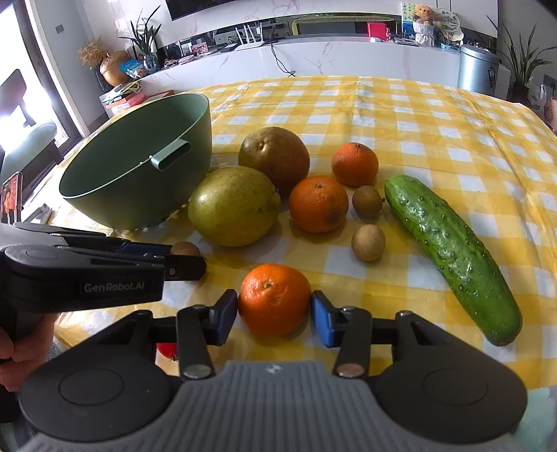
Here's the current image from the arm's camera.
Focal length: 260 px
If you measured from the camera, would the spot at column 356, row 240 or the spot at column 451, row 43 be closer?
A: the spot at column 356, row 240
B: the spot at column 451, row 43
A: the spot at column 356, row 240
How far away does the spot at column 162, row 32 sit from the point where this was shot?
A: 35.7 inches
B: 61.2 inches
B: 61.2 inches
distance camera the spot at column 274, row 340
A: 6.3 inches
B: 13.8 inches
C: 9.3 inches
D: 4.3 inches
A: 6.3 inches
